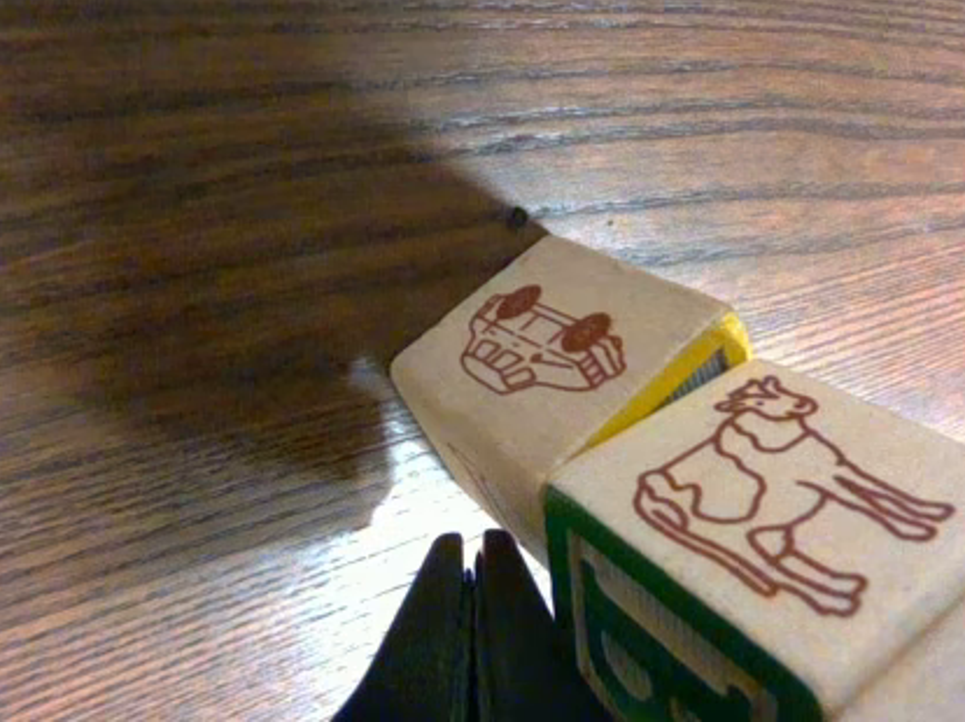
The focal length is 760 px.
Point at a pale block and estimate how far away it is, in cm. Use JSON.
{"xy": [775, 525], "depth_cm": 6.2}
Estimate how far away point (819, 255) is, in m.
0.141
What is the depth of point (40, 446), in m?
0.074
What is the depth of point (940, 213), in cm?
16.2
